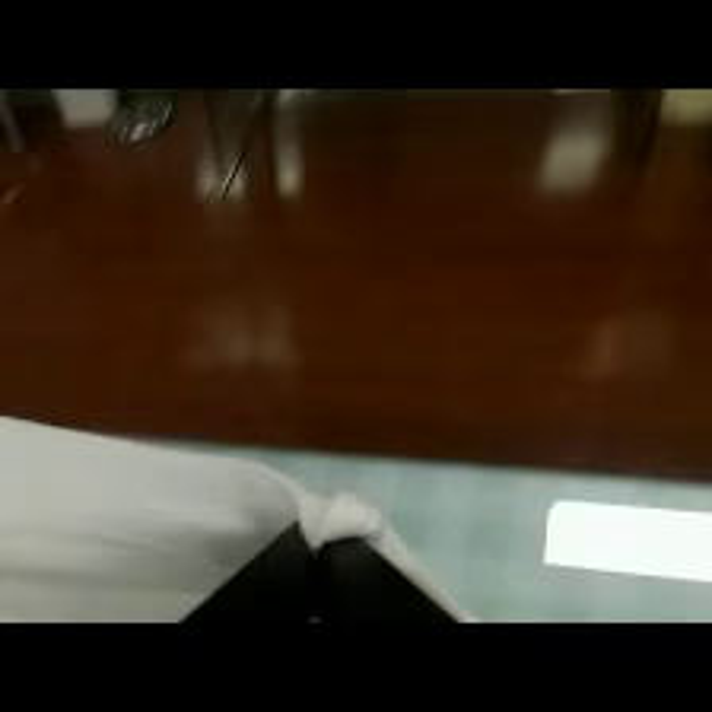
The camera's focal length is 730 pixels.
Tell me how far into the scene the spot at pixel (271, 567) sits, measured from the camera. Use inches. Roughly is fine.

6 in

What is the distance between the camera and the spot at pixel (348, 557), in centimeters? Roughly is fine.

16 cm

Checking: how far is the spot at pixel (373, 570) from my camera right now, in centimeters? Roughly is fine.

16 cm

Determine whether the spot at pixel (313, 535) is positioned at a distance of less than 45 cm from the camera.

yes

